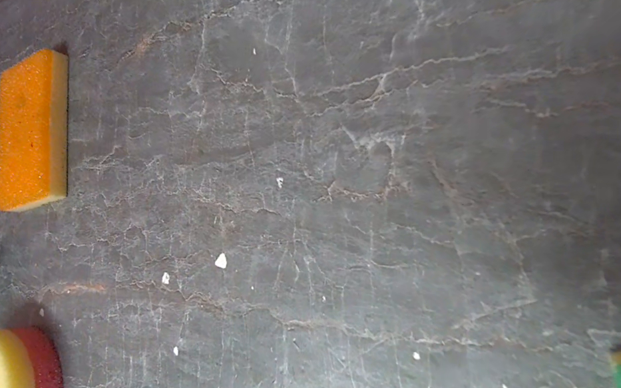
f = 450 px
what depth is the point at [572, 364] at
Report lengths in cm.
17.4
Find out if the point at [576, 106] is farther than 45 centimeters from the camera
No
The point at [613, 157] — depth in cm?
17.7
